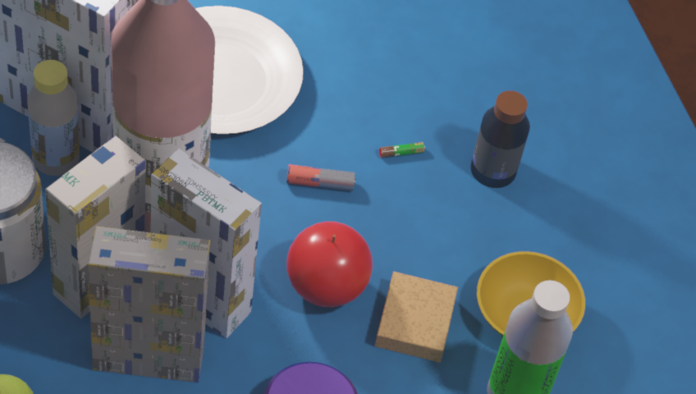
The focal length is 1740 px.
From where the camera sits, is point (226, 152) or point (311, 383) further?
point (226, 152)

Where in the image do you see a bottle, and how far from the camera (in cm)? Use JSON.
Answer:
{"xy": [53, 120], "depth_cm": 160.1}

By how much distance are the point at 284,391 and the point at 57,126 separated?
13.01 inches

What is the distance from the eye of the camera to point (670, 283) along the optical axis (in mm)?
1667

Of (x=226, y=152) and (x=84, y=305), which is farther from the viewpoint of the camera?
(x=226, y=152)

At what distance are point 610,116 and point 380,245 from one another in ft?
0.971

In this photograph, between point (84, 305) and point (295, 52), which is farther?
point (295, 52)

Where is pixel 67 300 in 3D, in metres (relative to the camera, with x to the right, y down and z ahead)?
(-0.254, 0.094, 1.577)

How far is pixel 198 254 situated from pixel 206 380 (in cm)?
17.5

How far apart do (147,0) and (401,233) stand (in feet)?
1.250

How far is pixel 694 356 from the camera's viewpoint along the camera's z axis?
1.622 m

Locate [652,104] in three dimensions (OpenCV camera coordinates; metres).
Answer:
(0.313, -0.095, 1.795)

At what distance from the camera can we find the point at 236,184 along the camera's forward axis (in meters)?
1.686

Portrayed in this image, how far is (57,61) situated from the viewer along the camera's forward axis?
1.589m

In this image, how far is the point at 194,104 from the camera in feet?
4.904

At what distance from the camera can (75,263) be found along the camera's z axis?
151.1cm

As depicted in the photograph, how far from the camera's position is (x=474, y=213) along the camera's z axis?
1.693m

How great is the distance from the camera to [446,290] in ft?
5.290
